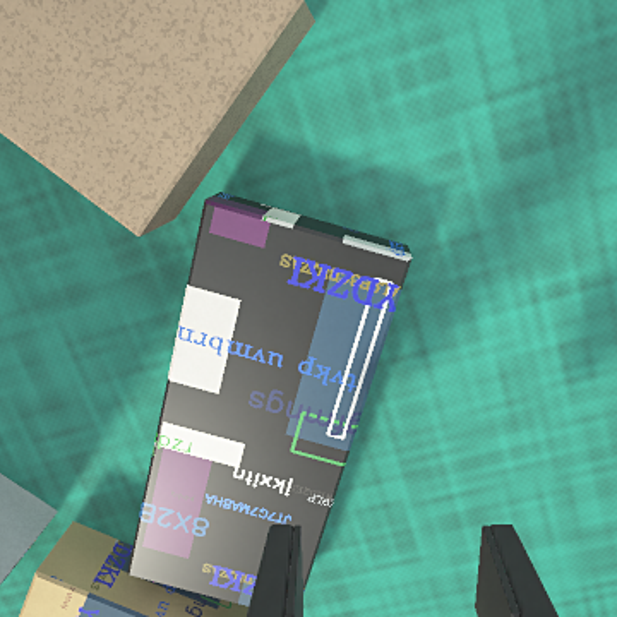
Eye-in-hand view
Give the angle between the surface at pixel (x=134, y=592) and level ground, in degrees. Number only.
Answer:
90
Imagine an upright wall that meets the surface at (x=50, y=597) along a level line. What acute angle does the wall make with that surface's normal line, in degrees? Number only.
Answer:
0
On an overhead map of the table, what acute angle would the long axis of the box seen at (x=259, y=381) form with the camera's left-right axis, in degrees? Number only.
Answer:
75
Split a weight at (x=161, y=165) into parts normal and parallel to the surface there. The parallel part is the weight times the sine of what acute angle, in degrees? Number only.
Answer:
0
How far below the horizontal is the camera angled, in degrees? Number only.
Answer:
72
